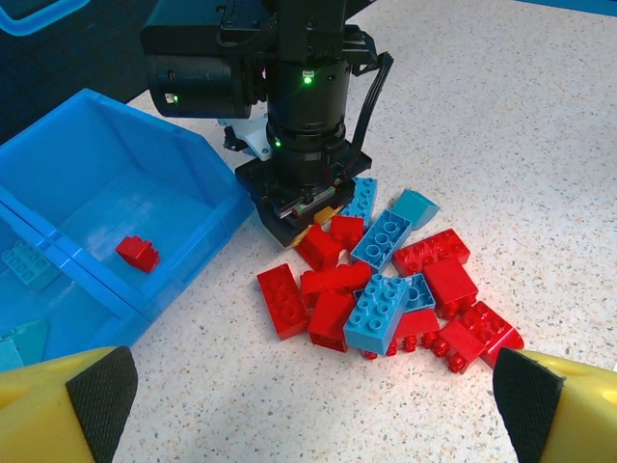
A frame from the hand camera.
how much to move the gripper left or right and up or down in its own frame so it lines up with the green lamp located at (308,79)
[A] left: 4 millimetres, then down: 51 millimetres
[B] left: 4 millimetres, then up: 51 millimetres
[B] left: 4 millimetres, then up: 51 millimetres
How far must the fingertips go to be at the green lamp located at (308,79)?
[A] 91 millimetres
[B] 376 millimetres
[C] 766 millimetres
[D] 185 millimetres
[D] 185 millimetres
